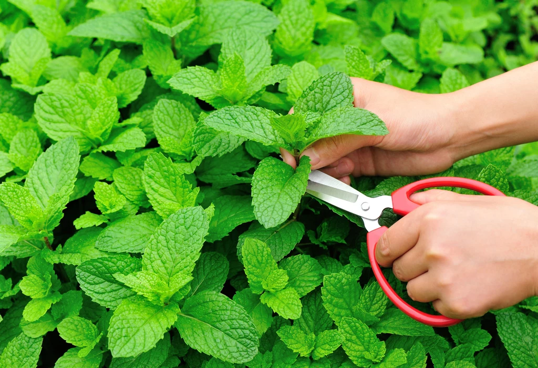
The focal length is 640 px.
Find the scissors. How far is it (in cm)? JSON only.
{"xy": [375, 230], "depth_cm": 49.3}
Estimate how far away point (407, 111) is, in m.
0.527
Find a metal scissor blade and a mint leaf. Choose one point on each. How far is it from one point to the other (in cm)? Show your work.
Metal scissor blade: at (345, 196), depth ≈ 50.5 cm
Mint leaf: at (176, 245), depth ≈ 46.8 cm
Gap across the image ≈ 13.2 cm
Depth gap = 50.5 - 46.8 = 3.7 cm
Distance = √(gap across the image² + depth gap²) = √(13.2² + 3.7²) = 13.7 cm
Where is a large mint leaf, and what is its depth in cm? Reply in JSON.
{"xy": [53, 180], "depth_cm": 51.8}
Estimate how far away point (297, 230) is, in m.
0.520
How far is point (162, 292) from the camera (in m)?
0.457
